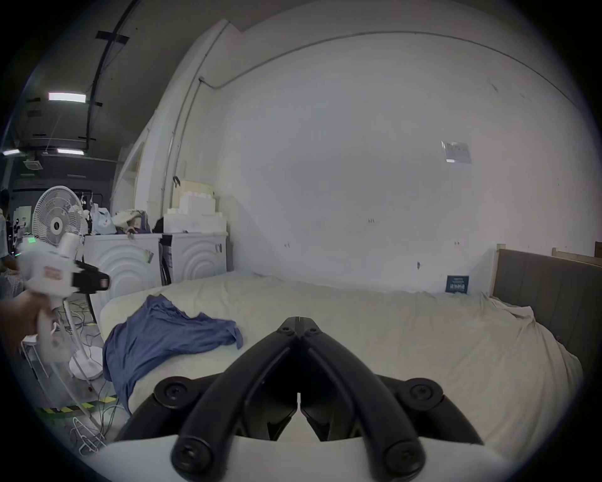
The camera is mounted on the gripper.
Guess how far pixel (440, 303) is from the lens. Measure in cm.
71.5 cm.
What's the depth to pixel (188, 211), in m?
1.221 m.
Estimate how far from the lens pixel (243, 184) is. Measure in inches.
63.7 in.
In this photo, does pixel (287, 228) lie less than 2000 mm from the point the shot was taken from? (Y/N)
Y.
